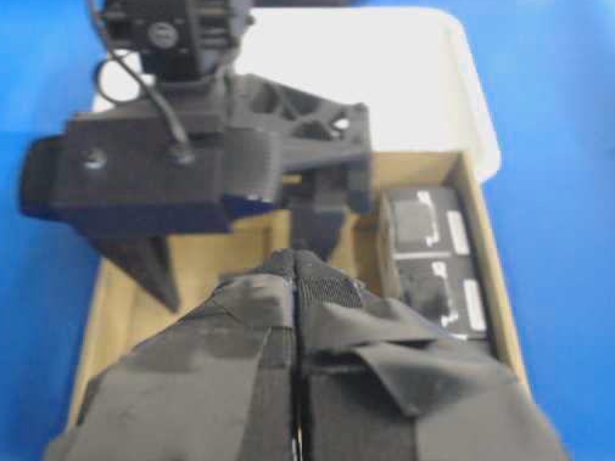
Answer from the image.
Of the spot at (x=418, y=62) and the spot at (x=407, y=403), which lies nearer to the camera? Answer in a sentence.
In the depth comparison of the spot at (x=418, y=62) and the spot at (x=407, y=403), the closer one is the spot at (x=407, y=403).

For this image, determine the depth of the spot at (x=470, y=202). Answer in a sentence.
The z-distance from the camera to the spot at (x=470, y=202) is 45.3cm.

Which is at a greater distance from the camera, the spot at (x=471, y=123) or the spot at (x=52, y=103)? Answer in a sentence.
In this photo, of the spot at (x=471, y=123) and the spot at (x=52, y=103), the more distant one is the spot at (x=52, y=103).

How much distance lies between the spot at (x=407, y=403) and the spot at (x=244, y=448), point to point? Answer in a sentence.
Between the spot at (x=407, y=403) and the spot at (x=244, y=448), the distance is 1.4cm.

camera to the spot at (x=167, y=10) distance pls
Answer in a sentence.
The estimated depth of the spot at (x=167, y=10) from the camera is 30.0cm.

What depth does the camera see the spot at (x=244, y=448) at? Answer in a sentence.
From the lens, the spot at (x=244, y=448) is about 6.0cm away.

distance from the spot at (x=470, y=202) to the spot at (x=167, y=10)? Answer in a sentence.
Between the spot at (x=470, y=202) and the spot at (x=167, y=10), the distance is 22.5cm.

